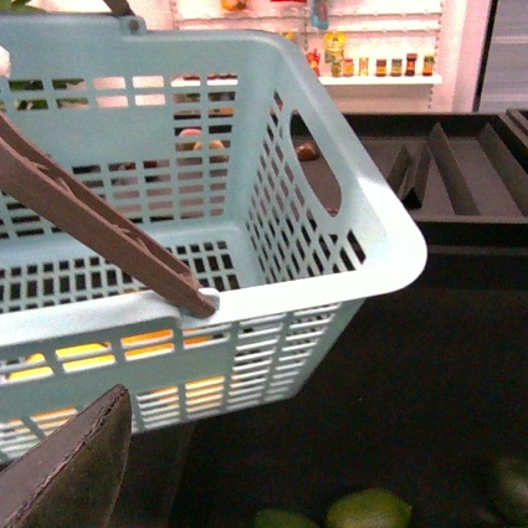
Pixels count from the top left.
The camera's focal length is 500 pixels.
1. Test item: indicate whether the basket at 18,323 is located left or right of the gripper.
left
2. Test item: indicate whether the lemon at 369,519 is located left or right of the gripper.
right
3. How far is it, along the gripper's heading, from the fingertips to the lemon at 369,519? (Unit: centimetres)
21.3 centimetres
4. Along the line the hand is pointing, how far ahead of the fingertips does the basket at 18,323 lie? (Unit: centimetres)
8.0 centimetres
